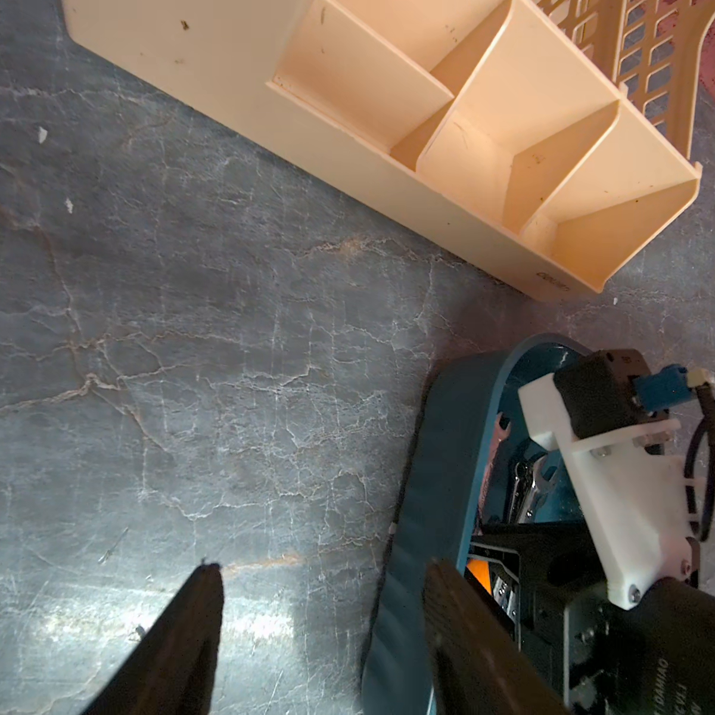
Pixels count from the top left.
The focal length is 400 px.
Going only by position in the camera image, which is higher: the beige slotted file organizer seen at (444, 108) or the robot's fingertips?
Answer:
the beige slotted file organizer seen at (444, 108)
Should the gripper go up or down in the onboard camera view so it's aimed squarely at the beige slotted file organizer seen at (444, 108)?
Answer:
up
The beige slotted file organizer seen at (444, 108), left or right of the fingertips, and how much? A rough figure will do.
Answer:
58 mm to the right
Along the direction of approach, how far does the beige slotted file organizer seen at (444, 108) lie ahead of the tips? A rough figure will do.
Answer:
~157 mm
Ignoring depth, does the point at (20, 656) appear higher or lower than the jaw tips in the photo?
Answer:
lower
